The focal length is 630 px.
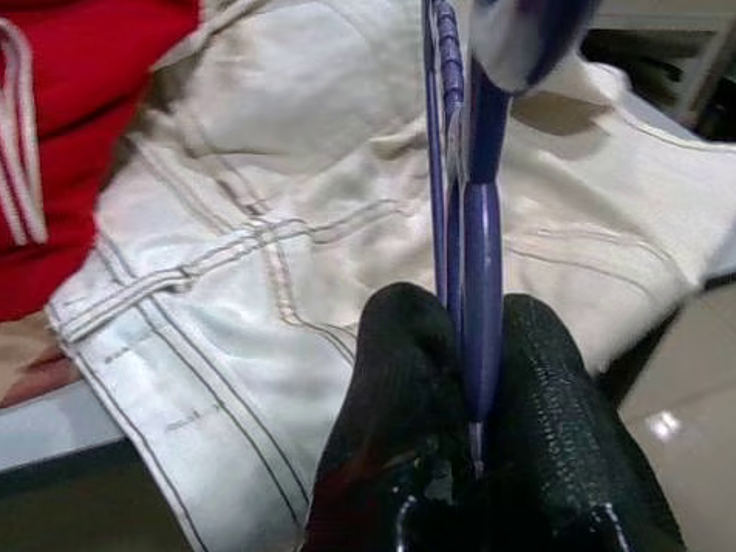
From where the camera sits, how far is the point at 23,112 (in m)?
0.248

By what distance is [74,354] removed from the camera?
0.762 ft

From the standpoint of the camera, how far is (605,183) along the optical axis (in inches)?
14.55

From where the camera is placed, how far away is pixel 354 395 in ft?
0.236

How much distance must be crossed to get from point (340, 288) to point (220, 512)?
0.108 m

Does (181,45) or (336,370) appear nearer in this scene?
(336,370)

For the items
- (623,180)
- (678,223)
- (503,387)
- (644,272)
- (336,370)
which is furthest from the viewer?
(623,180)

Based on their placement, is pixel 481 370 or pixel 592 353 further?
pixel 592 353

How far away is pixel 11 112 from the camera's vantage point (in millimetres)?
245

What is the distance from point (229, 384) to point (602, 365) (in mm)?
152

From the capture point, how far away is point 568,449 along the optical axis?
2.39 inches

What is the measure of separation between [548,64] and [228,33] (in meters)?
0.367

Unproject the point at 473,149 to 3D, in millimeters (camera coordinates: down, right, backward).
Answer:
(-14, 12, -72)

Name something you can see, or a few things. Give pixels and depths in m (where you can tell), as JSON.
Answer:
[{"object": "white jacket", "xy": [323, 209], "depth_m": 0.301}, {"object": "purple hanger", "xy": [453, 146]}]

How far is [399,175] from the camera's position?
0.348 metres

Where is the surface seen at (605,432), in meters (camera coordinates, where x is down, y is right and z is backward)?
(0.016, 0.024, -0.063)

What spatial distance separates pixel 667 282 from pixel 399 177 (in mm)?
147

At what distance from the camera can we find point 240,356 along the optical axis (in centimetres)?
22.8
